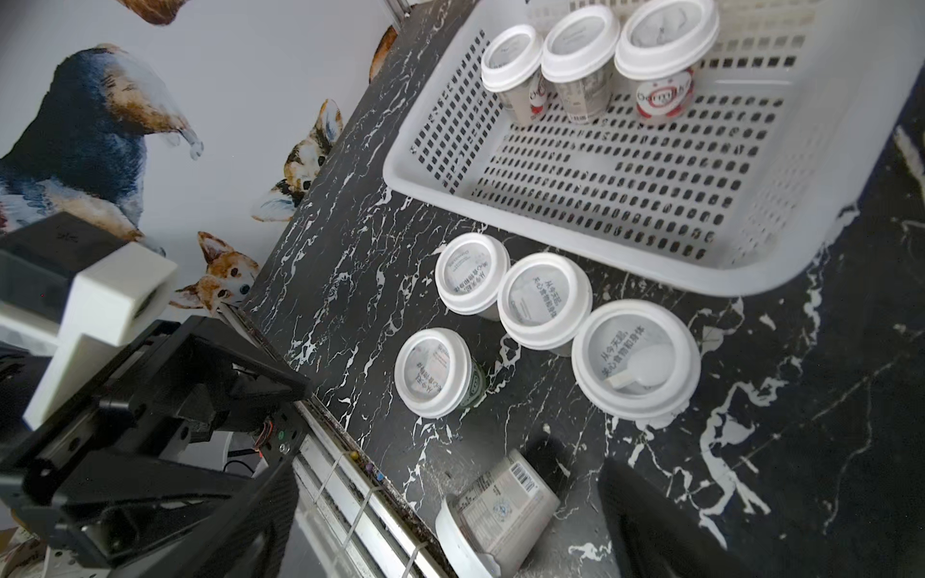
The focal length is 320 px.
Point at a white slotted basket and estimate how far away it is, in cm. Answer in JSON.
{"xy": [705, 201], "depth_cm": 27.6}
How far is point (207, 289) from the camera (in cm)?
66.1
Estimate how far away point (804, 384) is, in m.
0.214
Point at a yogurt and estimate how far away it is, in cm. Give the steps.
Pixel: (544, 294)
Edges: (502, 281), (583, 319)
Span in pixels = √((583 - 502)² + (319 - 281)²) = 89 px
True span ≈ 6.8 cm
Depth = focal length · true span / span in pixels = 320 · 6.8 / 89 = 24.4 cm
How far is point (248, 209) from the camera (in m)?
0.667
